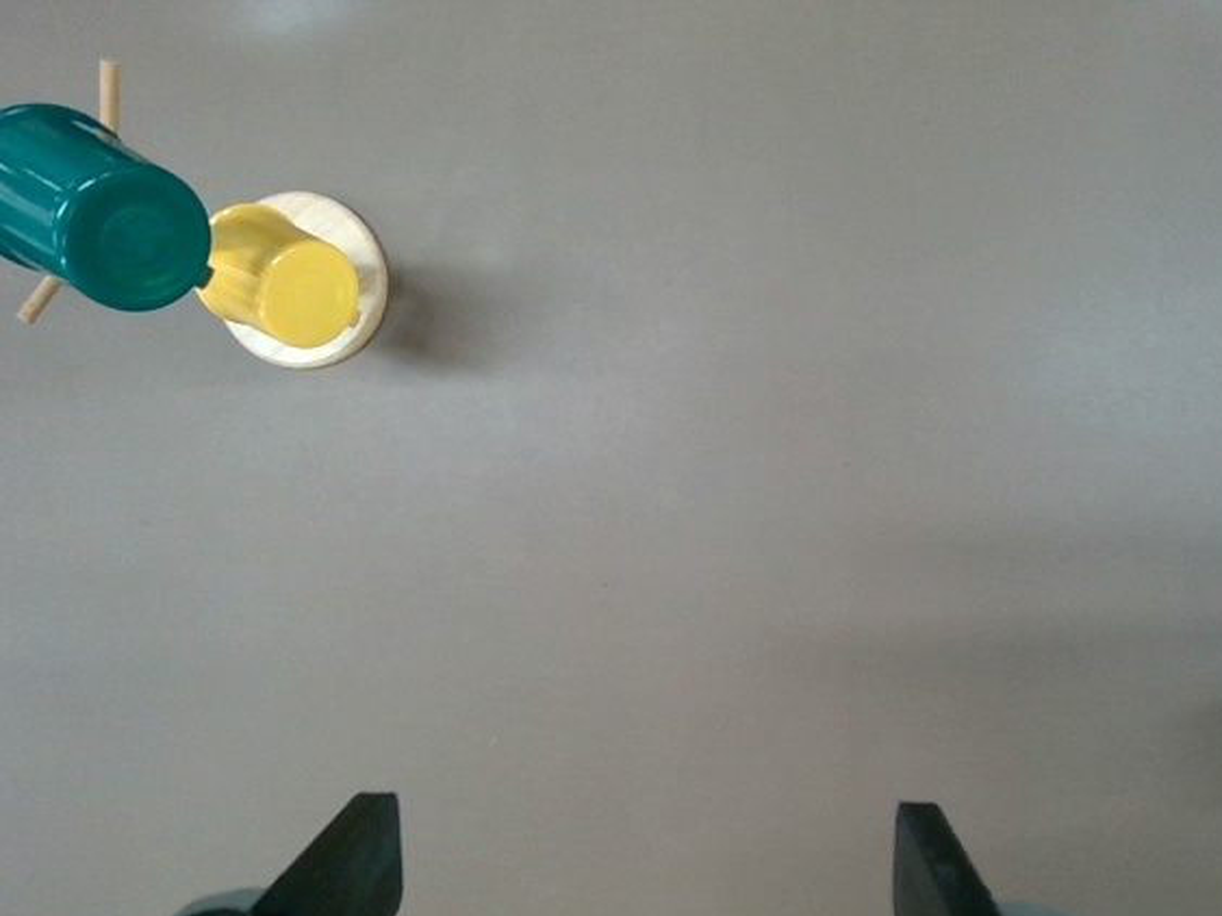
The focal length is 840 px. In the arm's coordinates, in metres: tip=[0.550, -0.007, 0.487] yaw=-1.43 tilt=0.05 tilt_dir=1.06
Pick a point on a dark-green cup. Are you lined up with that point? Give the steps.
Dark-green cup: at (92, 209)
Spot straight below the gripper: (715, 573)
Offset right in the image ≈ -0.253 m
Offset up in the image ≈ 0.192 m
Image right, in the arm's axes = (cos(yaw), sin(yaw)) = (cos(-1.43), sin(-1.43)) = (0.140, -0.990)
Image up, in the arm's axes = (-sin(yaw), cos(yaw)) = (0.990, 0.140)
Move = offset right × image right + offset up × image up = -0.253 × (0.140, -0.990) + 0.192 × (0.990, 0.140) = (0.155, 0.277) m
Target = tip + move = (0.550, -0.007) + (0.155, 0.277) = (0.705, 0.270) m
Length of the move = √(0.155² + 0.277²) = 0.317 m
Lined up (within 0.02 m)? 0.317 ≥ 0.02, so no
